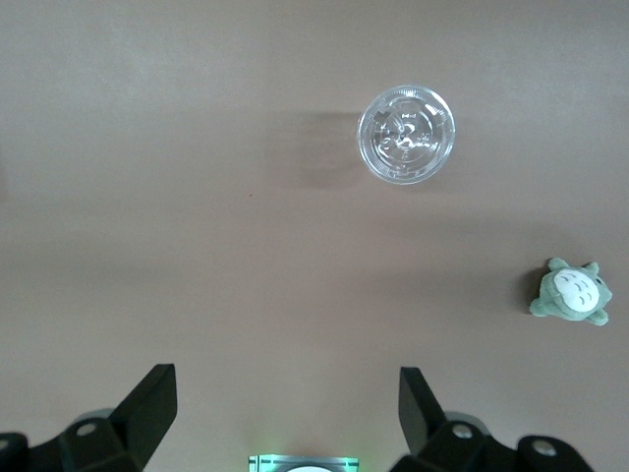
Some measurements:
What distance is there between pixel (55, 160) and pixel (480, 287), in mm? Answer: around 645 mm
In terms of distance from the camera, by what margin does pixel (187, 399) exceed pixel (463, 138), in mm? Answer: around 109 mm
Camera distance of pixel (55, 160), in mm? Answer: around 523 mm
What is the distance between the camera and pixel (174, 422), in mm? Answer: around 647 mm
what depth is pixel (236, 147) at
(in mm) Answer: around 522 mm
